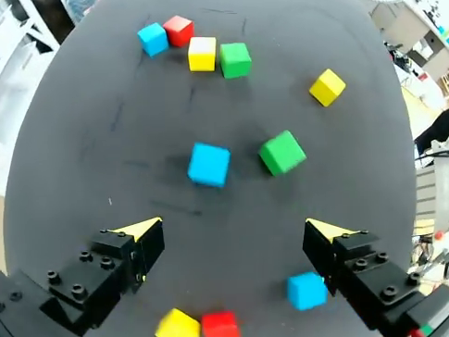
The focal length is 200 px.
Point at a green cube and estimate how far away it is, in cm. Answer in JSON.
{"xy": [280, 153], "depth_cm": 17.5}
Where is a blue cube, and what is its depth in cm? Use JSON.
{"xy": [208, 165], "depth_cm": 16.6}
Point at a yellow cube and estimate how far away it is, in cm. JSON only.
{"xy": [328, 86], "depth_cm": 20.4}
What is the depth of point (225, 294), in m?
0.159
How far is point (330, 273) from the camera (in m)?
0.062
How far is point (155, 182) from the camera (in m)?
0.184
